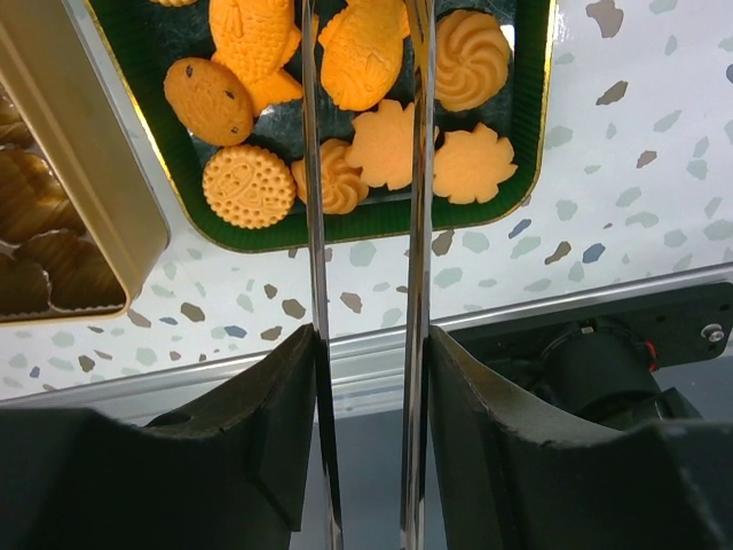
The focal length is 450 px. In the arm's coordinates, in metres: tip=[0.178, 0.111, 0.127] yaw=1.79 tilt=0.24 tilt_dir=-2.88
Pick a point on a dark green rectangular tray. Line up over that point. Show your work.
Dark green rectangular tray: pixel (146, 34)
Spot straight below the gripper: (375, 184)
Gap right in the picture ≈ -0.101 m
Gap up in the picture ≈ 0.074 m
Picture right, in the arm's axes = (cos(yaw), sin(yaw)) = (cos(1.79), sin(1.79)) = (-0.217, 0.976)
Picture up, in the arm's axes = (-sin(yaw), cos(yaw)) = (-0.976, -0.217)
Move = gap right × picture right + gap up × picture up = -0.101 × (-0.217, 0.976) + 0.074 × (-0.976, -0.217) = (-0.050, -0.115) m
Goal = tip + move = (0.178, 0.111) + (-0.050, -0.115) = (0.128, -0.004) m
Distance to move = √((-0.050)² + (-0.115)²) = 0.125 m
Lined up to begin with (within 0.02 m)? 0.125 ≥ 0.02, so no
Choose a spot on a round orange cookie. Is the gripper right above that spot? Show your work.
Round orange cookie: pixel (472, 46)
Spot straight below the gripper: (375, 184)
Gap right in the picture ≈ 0.041 m
Gap up in the picture ≈ 0.071 m
Picture right, in the arm's axes = (cos(yaw), sin(yaw)) = (cos(1.79), sin(1.79)) = (-0.217, 0.976)
Picture up, in the arm's axes = (-sin(yaw), cos(yaw)) = (-0.976, -0.217)
Move = gap right × picture right + gap up × picture up = 0.041 × (-0.217, 0.976) + 0.071 × (-0.976, -0.217) = (-0.078, 0.025) m
Goal = tip + move = (0.178, 0.111) + (-0.078, 0.025) = (0.100, 0.136) m
Distance to move = √((-0.078)² + 0.025²) = 0.082 m
Lined up (within 0.02 m)? 0.082 ≥ 0.02, so no
